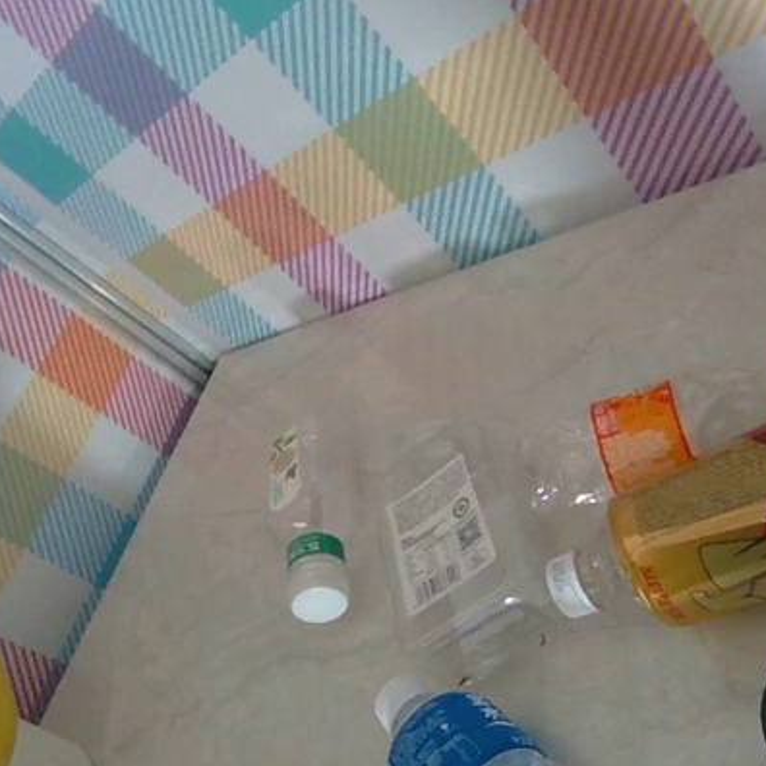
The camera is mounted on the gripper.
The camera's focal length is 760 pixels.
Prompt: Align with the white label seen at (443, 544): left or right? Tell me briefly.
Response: The answer is right.

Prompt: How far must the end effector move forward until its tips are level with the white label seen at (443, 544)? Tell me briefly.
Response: About 0.274m, forward only.

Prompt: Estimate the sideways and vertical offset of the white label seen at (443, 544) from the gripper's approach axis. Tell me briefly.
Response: The gripper should go 0.035m to the right and 0.184m down.

